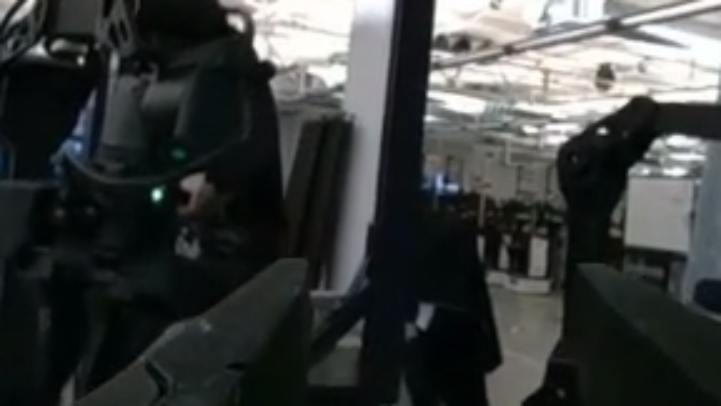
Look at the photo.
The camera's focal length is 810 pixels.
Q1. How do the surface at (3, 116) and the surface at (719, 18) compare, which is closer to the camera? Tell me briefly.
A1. Going with the surface at (3, 116).

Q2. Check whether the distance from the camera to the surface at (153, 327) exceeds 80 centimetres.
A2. no

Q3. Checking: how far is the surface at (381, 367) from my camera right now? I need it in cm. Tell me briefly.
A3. About 85.3 centimetres from the camera.

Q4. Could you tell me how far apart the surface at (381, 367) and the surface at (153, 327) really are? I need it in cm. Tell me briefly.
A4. Looks like 40.2 centimetres.

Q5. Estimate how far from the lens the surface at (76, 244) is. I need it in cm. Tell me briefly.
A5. About 48.6 centimetres from the camera.

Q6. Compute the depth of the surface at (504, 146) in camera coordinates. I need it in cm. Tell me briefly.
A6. It's roughly 483.1 centimetres from the lens.

